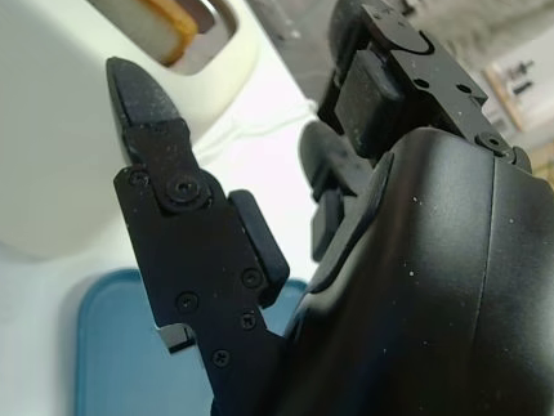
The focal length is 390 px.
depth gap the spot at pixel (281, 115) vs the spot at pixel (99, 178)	13 inches
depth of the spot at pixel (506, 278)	2 inches
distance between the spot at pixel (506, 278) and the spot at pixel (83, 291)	10 inches
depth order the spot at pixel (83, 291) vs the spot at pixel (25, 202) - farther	The spot at pixel (83, 291)
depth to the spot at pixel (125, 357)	10 inches
